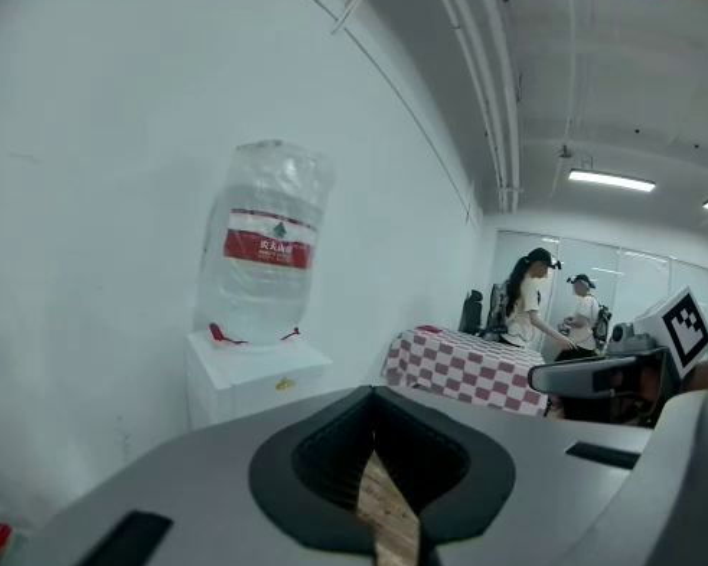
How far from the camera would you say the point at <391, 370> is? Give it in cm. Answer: 136.7 cm.
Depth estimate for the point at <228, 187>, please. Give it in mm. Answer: 398 mm from the camera.
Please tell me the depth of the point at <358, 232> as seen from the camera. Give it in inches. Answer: It's roughly 38.0 in from the lens.
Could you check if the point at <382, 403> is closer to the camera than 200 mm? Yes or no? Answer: yes
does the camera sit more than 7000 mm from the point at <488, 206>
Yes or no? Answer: no
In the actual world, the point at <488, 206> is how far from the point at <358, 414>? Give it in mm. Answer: Roughly 4239 mm.
